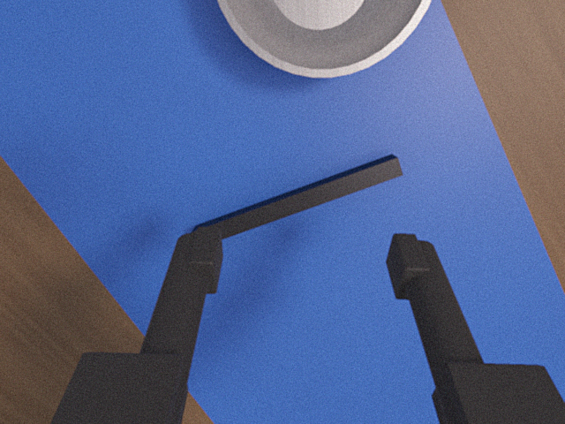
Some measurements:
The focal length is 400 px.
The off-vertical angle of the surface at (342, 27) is 58 degrees.
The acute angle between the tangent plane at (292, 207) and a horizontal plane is 0 degrees.
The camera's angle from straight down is 17 degrees.
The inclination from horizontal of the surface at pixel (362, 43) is 57 degrees.
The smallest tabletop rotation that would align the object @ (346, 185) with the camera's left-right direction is 21 degrees.
